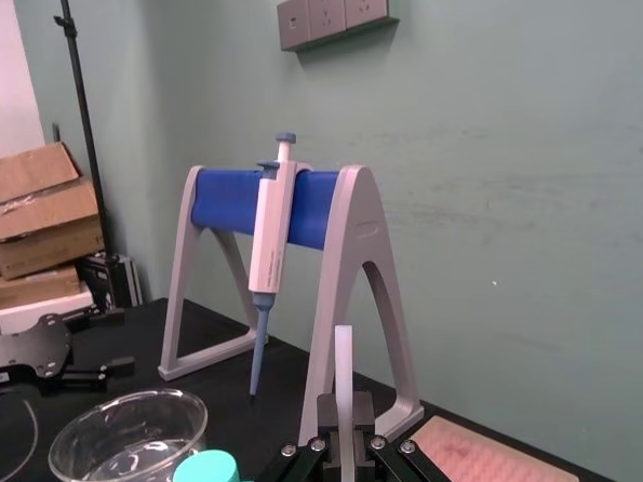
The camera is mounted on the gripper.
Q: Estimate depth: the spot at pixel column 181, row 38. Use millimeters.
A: Relative to the camera, the spot at pixel column 181, row 38 sits at a depth of 1170 mm.
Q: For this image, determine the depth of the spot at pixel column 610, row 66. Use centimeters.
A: The distance between the lens and the spot at pixel column 610, row 66 is 53.2 cm.
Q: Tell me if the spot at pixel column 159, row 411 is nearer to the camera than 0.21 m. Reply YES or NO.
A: NO
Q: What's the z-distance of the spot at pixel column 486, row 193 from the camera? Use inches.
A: The camera is separated from the spot at pixel column 486, row 193 by 26.3 in.
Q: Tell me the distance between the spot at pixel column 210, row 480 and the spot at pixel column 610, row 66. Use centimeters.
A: The distance separating the spot at pixel column 210, row 480 and the spot at pixel column 610, row 66 is roughly 62.4 cm.
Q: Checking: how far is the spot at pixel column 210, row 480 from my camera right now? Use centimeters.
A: The z-distance from the camera to the spot at pixel column 210, row 480 is 21.7 cm.
